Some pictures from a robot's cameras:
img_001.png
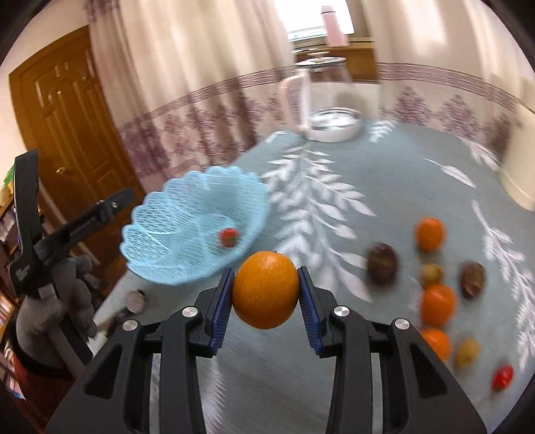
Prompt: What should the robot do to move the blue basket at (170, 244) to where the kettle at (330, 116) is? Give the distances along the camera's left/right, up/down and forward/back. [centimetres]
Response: 30.2 cm right / 28.9 cm up / 15.0 cm forward

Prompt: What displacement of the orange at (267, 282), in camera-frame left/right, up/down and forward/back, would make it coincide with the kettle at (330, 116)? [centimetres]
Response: 15.5 cm right / 28.2 cm up / 34.3 cm forward

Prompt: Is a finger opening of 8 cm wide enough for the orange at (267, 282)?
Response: yes

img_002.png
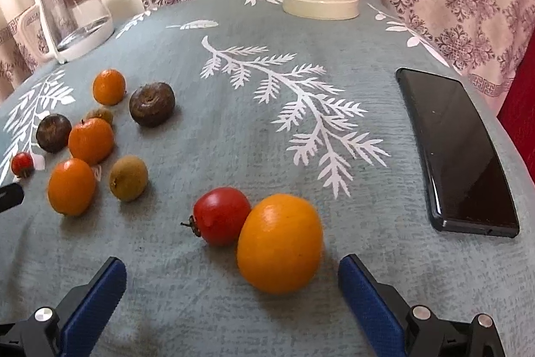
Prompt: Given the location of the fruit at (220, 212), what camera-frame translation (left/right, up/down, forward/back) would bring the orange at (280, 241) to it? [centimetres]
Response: 2.3 cm left / 0.8 cm up / 2.6 cm forward

